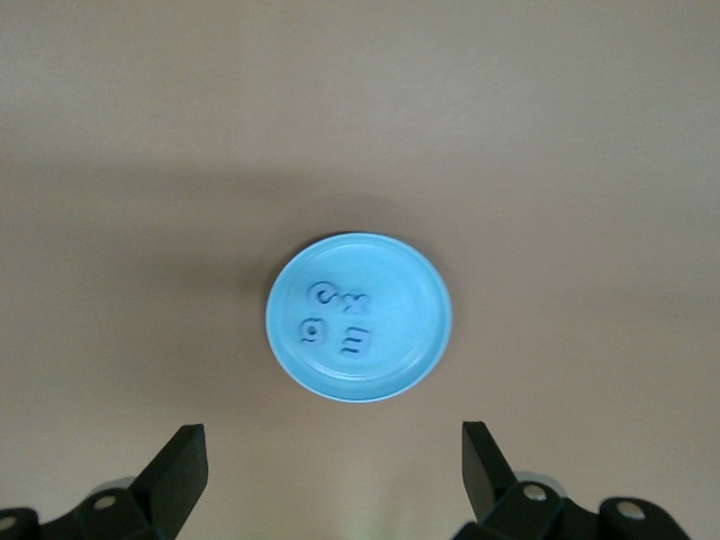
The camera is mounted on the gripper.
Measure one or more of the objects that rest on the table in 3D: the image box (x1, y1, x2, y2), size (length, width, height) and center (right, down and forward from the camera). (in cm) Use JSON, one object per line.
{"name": "blue plastic lid", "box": [266, 233, 452, 403], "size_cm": [19.5, 18.9, 2.0], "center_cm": [-0.1, 5.4, 48.3]}

